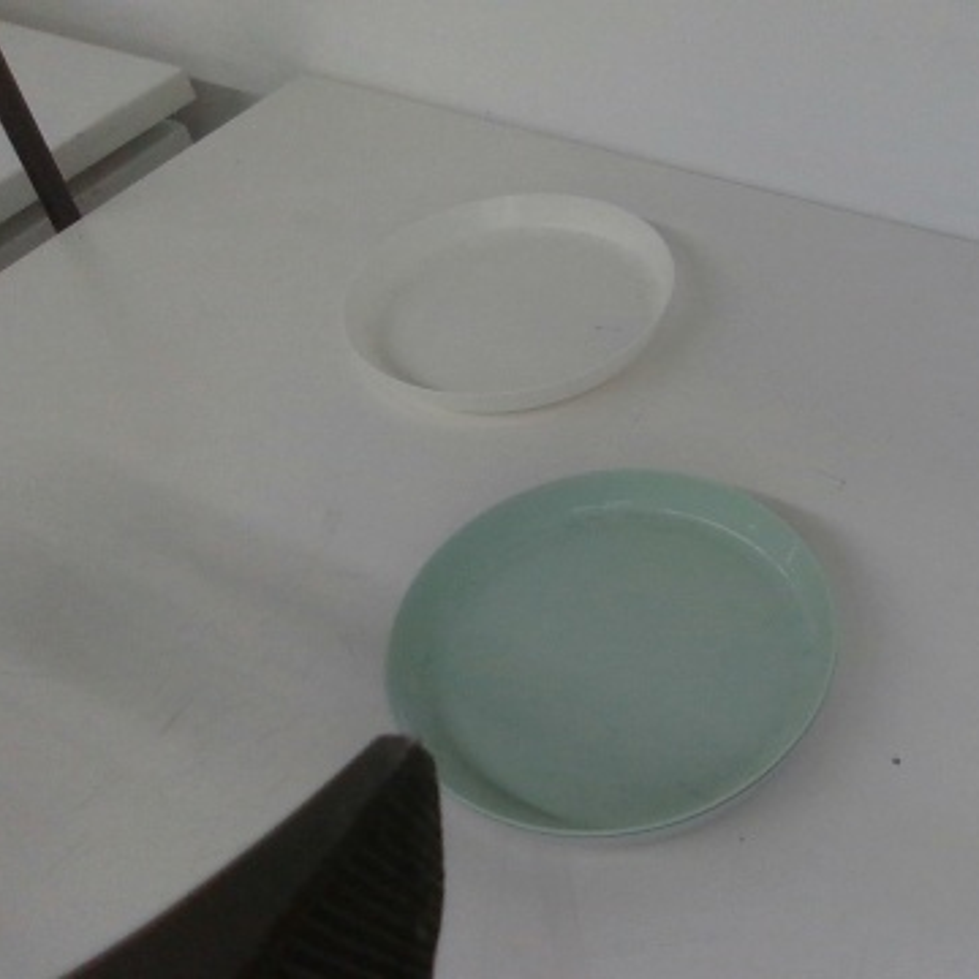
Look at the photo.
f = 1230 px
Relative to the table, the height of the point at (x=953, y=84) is eight centimetres.
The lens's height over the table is forty-one centimetres.
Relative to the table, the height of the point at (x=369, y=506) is zero centimetres.
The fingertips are thirty centimetres off the table.
